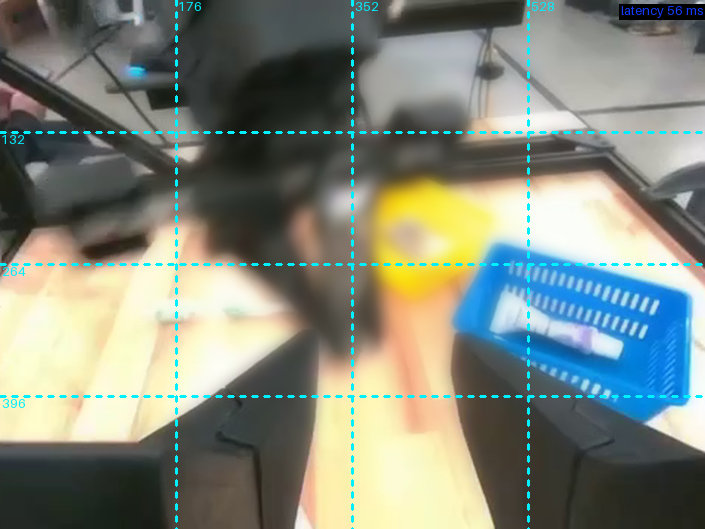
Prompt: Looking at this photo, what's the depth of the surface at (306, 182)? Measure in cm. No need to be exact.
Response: 20 cm

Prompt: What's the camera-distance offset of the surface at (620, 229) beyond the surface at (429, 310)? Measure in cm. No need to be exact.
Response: 8 cm

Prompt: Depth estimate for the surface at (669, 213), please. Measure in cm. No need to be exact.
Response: 50 cm

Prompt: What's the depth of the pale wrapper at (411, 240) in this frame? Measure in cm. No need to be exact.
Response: 49 cm

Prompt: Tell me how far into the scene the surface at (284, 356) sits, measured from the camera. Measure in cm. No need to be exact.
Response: 9 cm

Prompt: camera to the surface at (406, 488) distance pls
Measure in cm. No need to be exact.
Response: 31 cm

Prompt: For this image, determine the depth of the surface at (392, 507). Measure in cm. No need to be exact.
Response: 30 cm

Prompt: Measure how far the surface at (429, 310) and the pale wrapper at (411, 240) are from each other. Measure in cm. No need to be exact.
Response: 9 cm

